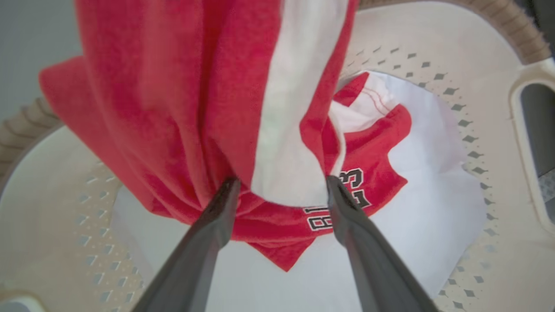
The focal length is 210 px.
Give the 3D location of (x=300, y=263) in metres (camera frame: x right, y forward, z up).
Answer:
(0.019, 0.178, -0.083)

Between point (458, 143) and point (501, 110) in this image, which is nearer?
point (501, 110)

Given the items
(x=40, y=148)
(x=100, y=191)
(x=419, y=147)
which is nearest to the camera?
(x=40, y=148)

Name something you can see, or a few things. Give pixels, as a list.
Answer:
- red striped garment [181, 108]

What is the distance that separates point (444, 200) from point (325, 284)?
122mm

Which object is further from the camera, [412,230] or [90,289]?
[412,230]

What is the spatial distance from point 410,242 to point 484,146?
9.2 centimetres

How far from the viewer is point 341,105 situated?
16.2cm

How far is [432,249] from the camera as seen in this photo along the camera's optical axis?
0.173 m

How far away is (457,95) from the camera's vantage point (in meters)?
0.141

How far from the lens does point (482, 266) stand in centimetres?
14.9

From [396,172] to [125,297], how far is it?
0.233 meters

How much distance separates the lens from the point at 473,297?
14.4 centimetres

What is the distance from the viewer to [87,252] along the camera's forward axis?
0.136m

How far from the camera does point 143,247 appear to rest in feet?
0.581

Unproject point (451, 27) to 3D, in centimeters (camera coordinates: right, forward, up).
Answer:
(10.0, 11.6, 8.0)

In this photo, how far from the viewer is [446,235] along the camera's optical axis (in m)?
0.172

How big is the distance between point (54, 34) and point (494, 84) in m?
0.389
